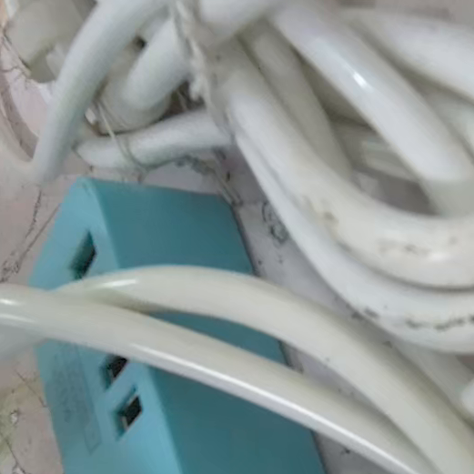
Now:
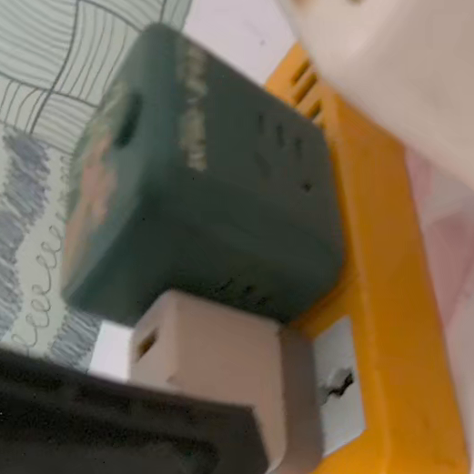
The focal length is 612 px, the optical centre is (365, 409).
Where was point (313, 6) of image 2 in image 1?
out of view
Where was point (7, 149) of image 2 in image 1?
out of view
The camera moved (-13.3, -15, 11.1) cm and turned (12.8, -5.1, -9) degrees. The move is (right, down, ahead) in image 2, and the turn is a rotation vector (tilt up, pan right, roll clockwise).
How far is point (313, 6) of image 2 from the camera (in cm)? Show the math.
Match in image 1: out of view, so can't triangulate
Depth ≈ 9.2 cm
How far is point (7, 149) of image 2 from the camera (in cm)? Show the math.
Match in image 1: out of view, so can't triangulate
Depth ≈ 39.6 cm
